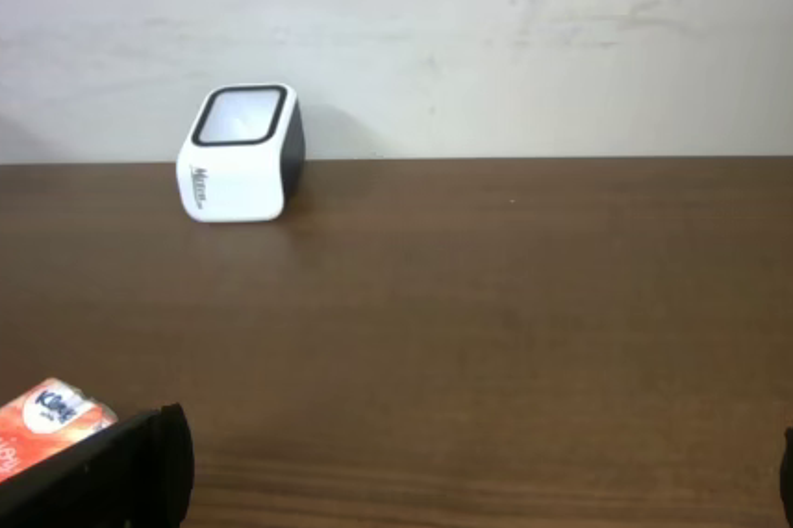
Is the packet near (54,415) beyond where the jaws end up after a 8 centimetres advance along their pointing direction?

yes

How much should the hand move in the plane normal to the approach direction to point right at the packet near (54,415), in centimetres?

left by 21.3 centimetres and down by 14.2 centimetres

